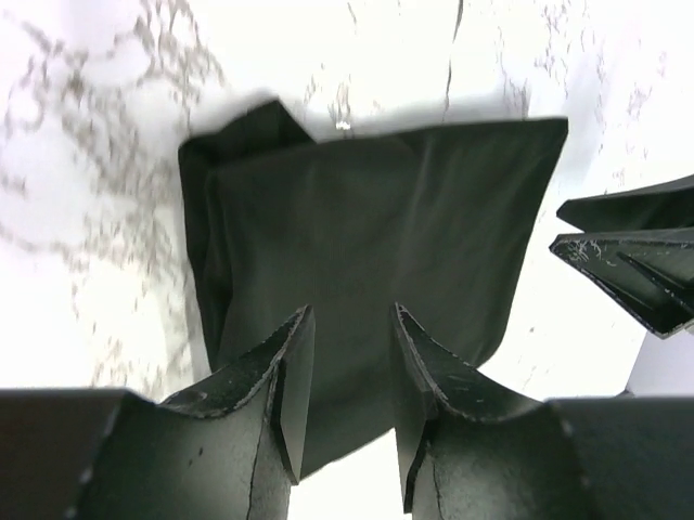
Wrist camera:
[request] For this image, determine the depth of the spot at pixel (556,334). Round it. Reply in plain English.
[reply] Roughly 18 inches from the viewpoint.
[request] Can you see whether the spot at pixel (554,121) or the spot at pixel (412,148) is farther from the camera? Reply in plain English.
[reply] The spot at pixel (554,121) is the farther one.
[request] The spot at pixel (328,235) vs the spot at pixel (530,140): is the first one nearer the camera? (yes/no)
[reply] Yes.
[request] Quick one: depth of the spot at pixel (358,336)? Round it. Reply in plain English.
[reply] It's 10 inches away.
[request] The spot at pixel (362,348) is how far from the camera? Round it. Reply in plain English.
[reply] Estimated at 10 inches.
